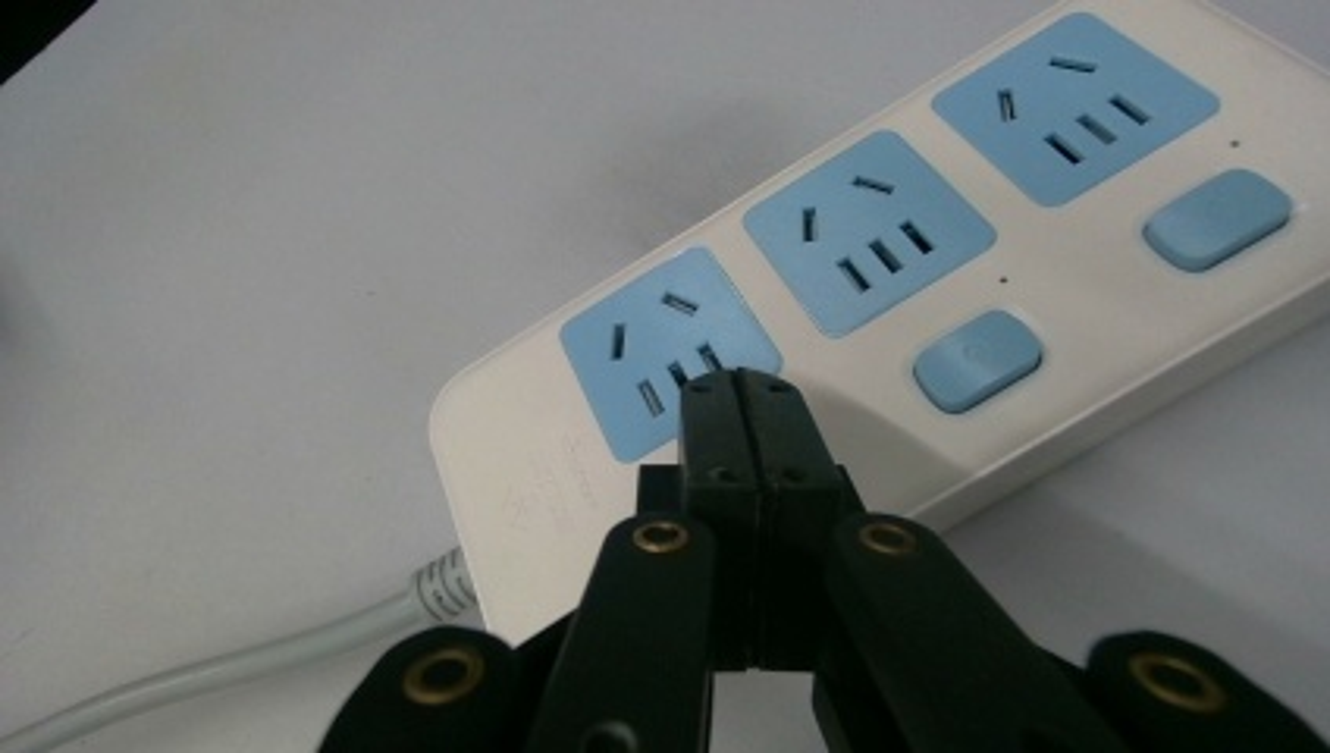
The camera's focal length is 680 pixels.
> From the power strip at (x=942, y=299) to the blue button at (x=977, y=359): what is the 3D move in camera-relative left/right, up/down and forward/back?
Right by 0.2 cm; down by 1.0 cm; back by 0.7 cm.
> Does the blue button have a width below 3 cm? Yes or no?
Yes.
